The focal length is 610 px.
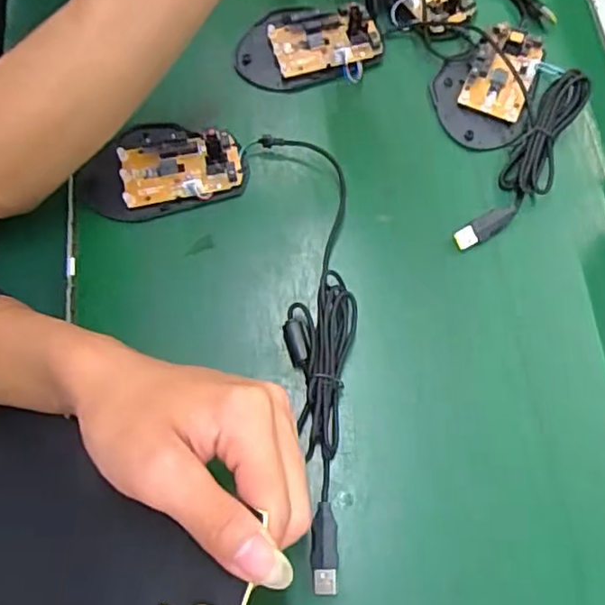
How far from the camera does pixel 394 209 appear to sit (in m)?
0.421

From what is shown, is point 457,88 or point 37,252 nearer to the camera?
point 37,252

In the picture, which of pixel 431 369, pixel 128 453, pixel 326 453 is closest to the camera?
pixel 128 453

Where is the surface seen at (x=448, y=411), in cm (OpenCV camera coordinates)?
(9.1, 6.8, 37.6)

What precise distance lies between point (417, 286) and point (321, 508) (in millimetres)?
157

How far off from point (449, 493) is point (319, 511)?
78 mm

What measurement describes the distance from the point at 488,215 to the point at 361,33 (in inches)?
6.89

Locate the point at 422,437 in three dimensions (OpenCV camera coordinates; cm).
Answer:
(7.3, 8.2, 36.8)

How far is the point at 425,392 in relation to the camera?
380 mm

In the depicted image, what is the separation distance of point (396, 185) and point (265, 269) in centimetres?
11.1

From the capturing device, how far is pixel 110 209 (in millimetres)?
417

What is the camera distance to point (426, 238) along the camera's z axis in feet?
1.354

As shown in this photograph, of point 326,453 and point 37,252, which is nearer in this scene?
point 326,453

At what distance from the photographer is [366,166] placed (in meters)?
0.434

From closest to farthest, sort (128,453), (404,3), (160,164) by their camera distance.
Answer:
(128,453) → (160,164) → (404,3)

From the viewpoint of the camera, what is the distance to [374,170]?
433 millimetres

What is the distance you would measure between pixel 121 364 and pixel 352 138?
0.253 metres

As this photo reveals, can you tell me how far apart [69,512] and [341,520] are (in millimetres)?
151

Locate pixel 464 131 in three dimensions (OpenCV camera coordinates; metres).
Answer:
(0.118, -0.125, 0.444)

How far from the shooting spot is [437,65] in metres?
0.468

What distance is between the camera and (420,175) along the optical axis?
1.418 ft

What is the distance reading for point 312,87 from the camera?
18.11 inches

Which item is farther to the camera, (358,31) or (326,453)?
(358,31)
